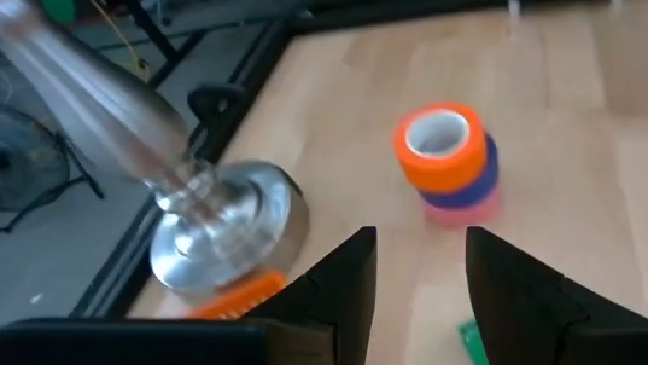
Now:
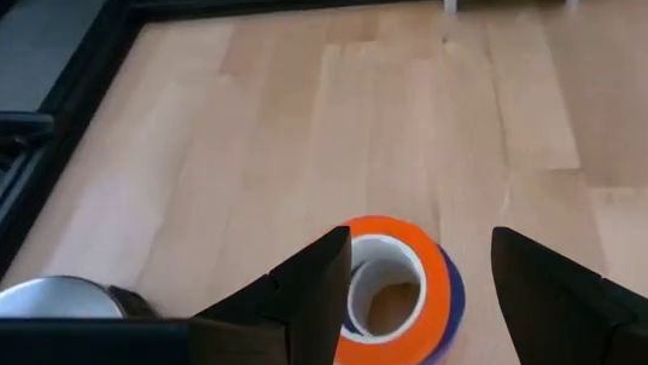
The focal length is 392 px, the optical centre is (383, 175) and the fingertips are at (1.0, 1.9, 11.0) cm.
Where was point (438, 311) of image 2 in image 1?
[475, 147]
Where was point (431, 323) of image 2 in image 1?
[471, 156]
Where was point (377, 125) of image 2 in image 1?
[452, 88]
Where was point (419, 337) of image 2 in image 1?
[463, 163]
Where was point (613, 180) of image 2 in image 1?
[631, 113]
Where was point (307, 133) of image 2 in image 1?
[401, 96]
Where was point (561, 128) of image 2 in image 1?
[594, 84]
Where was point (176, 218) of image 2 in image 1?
[313, 143]
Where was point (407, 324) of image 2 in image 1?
[456, 153]
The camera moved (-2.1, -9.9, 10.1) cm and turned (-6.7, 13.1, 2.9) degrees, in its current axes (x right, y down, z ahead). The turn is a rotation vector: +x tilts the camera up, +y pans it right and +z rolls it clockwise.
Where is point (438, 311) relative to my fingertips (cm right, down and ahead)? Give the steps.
Match in image 1: (475, 147)
Lens distortion: small
Corrected for the turn = (475, 147) rotated by (6.7, -13.1, -2.9) degrees = (382, 99)
Shift in y = 99 - 311 = -212 px
Pixels from centre = 99 - 175 = -76 px
Depth = (focal length · move down - pixels from centre · move ahead) / shift = (392 · (-9.9) - (-76) · 10.1) / (-212) = (-3880.8 - (-767.6)) / (-212) = -3113.2 / (-212) = 14.7 cm
Right of the camera = (x - centre x) · depth / focal length = (438 - 383) · 14.7 / 392 = 2.1 cm
Down from the camera = (y - centre y) · depth / focal length = (311 - 175) · 14.7 / 392 = 5.1 cm
Offset = (right, down, depth) - fingertips = (2.1, 5.1, 14.7) - (1.0, 1.9, 11.0) = (1.1, 3.2, 3.7) cm
Between the fingers? no
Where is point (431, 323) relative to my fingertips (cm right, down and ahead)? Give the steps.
Match in image 1: (471, 156)
Lens distortion: small
Corrected for the turn = (471, 156) rotated by (6.7, -13.1, -2.9) degrees = (378, 108)
Shift in y = 108 - 323 = -215 px
Pixels from centre = 108 - 175 = -67 px
Depth = (focal length · move down - pixels from centre · move ahead) / shift = (392 · (-9.9) - (-67) · 10.1) / (-215) = (-3880.8 - (-676.7)) / (-215) = -3204.1 / (-215) = 14.9 cm
Right of the camera = (x - centre x) · depth / focal length = (431 - 383) · 14.9 / 392 = 1.8 cm
Down from the camera = (y - centre y) · depth / focal length = (323 - 175) · 14.9 / 392 = 5.6 cm
Offset = (right, down, depth) - fingertips = (1.8, 5.6, 14.9) - (1.0, 1.9, 11.0) = (0.8, 3.7, 3.9) cm
Between the fingers? no
